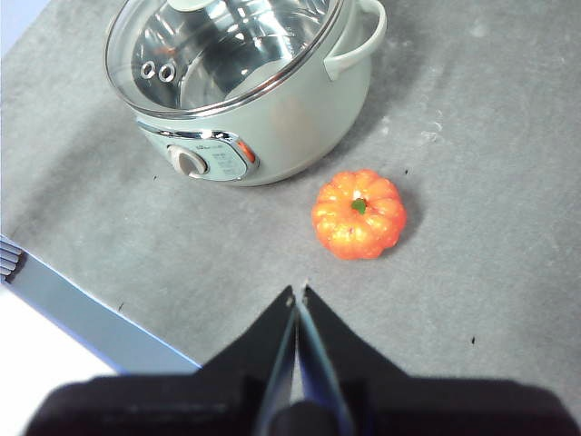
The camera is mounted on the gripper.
Relative to where the gripper currently aims, the pot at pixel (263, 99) lies 0.026 metres left and 0.042 metres up.
Along the camera's viewing axis, the pumpkin is 0.346 metres out.
The along-axis distance from the fingertips to the pot works out to 0.222 metres.
Horizontally, the pumpkin is offset from the gripper to the right.
